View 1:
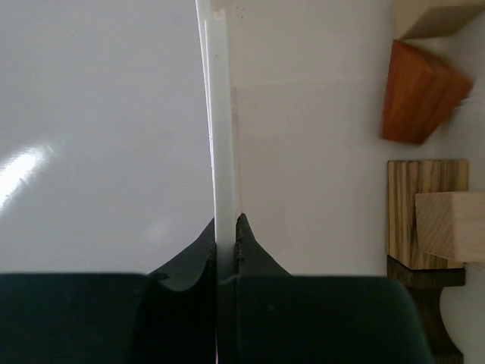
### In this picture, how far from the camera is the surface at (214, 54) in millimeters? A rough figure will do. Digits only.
111

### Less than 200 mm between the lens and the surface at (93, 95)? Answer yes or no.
No

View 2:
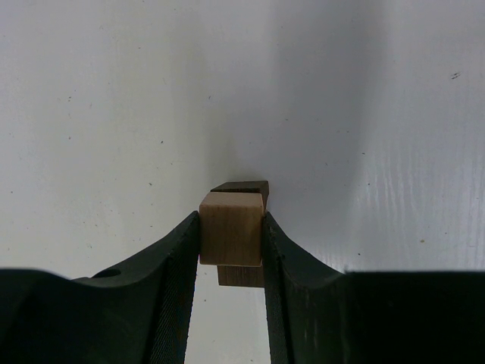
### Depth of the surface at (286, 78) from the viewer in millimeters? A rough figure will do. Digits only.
179

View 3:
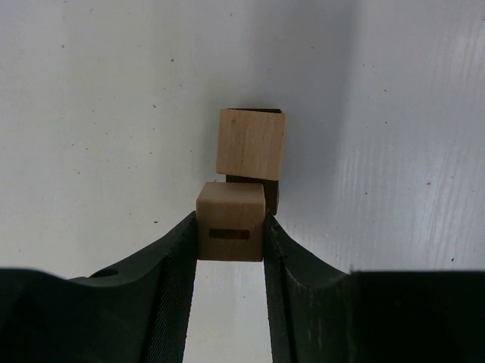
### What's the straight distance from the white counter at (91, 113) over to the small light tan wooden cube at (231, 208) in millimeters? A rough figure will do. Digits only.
140

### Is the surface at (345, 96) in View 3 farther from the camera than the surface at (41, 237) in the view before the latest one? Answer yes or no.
No

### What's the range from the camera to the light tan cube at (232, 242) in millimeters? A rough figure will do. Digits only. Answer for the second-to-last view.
140

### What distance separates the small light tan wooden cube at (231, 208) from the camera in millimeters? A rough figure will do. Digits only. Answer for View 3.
130

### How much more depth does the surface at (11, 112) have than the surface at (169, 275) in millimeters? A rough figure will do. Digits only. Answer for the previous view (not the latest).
148

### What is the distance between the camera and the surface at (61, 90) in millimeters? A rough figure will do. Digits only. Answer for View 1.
314

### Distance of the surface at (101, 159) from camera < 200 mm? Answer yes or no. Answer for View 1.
No

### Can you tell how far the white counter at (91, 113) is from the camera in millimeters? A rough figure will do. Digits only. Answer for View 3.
207

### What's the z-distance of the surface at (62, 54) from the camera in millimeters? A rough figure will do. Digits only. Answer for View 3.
201

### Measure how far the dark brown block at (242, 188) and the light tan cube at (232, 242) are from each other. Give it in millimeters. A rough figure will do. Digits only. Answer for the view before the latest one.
38

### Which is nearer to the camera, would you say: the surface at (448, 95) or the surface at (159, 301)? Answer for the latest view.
surface at (159, 301)

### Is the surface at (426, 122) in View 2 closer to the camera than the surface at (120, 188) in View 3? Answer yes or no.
Yes

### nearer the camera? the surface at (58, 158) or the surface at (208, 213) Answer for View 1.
surface at (58, 158)

